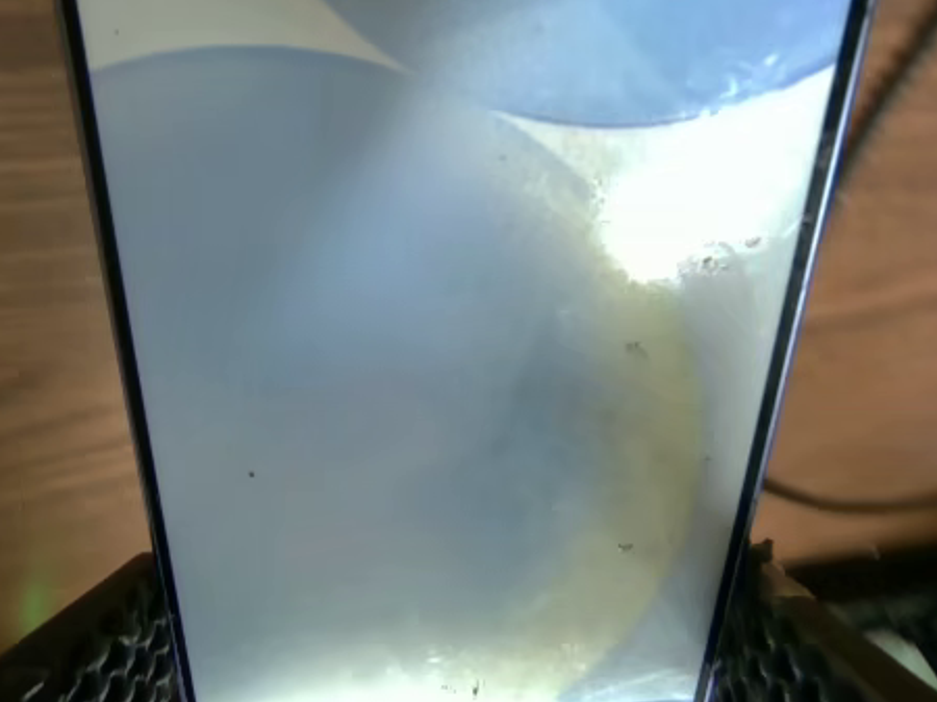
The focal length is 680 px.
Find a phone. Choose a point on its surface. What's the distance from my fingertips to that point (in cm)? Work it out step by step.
Where the fingertips would meet: at (413, 593), depth: about 9.5 cm
Phone: at (463, 186), depth: about 7.0 cm
Forward = object depth - fingertip depth = 7.0 - 9.5 = -2.5 cm
Right of the fingertips: about 0.5 cm
Down from the fingertips: about -5.1 cm
Straight-line distance = sqrt(forward^2 + right^2 + down^2) = sqrt((-2.5)^2 + 0.5^2 + (-5.1)^2) = 5.7 cm
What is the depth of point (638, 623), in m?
0.090
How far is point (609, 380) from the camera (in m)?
0.078
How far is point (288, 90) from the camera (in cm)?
6.6
